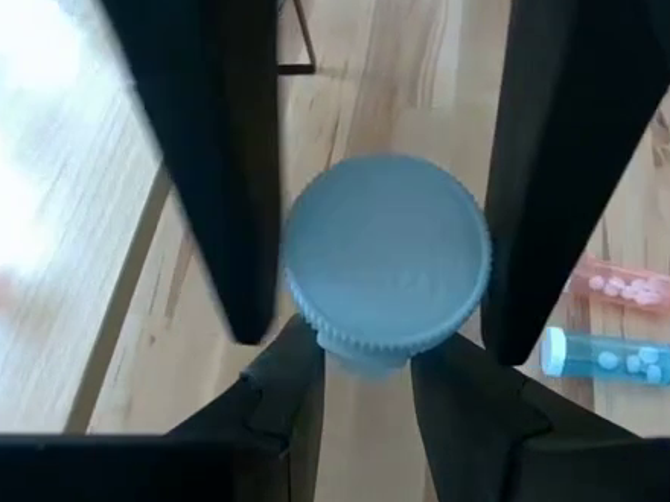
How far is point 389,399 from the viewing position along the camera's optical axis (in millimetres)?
289

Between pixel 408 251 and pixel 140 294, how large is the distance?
1.043 ft

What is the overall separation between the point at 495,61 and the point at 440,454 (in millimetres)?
365

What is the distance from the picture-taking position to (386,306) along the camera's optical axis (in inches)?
2.72

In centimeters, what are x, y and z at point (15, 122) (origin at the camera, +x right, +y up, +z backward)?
(-15.3, 6.2, -23.4)

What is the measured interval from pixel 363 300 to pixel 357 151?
0.312 m

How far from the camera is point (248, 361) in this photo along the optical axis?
315 millimetres

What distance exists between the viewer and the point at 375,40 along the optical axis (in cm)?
41.8

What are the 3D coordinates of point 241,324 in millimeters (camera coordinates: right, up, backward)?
(-14, -11, -71)

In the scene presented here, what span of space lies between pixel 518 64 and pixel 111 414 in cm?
32.9

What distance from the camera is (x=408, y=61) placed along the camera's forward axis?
0.400m

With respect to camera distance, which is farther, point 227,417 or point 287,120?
point 287,120

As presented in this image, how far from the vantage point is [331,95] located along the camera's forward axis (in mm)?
400

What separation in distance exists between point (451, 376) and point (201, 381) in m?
0.265

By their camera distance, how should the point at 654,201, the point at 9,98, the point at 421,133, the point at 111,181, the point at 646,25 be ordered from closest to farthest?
the point at 646,25 < the point at 111,181 < the point at 9,98 < the point at 654,201 < the point at 421,133

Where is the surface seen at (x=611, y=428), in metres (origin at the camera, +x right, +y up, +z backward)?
(0.035, -0.022, -0.062)

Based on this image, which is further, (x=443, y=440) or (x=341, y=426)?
(x=341, y=426)

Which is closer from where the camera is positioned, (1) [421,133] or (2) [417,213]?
(2) [417,213]

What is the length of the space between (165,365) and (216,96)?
0.304 meters

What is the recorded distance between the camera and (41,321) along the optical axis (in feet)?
0.598

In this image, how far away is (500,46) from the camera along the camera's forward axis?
1.277ft

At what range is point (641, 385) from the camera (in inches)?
10.52

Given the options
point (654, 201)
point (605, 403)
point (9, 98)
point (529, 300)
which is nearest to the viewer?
point (529, 300)
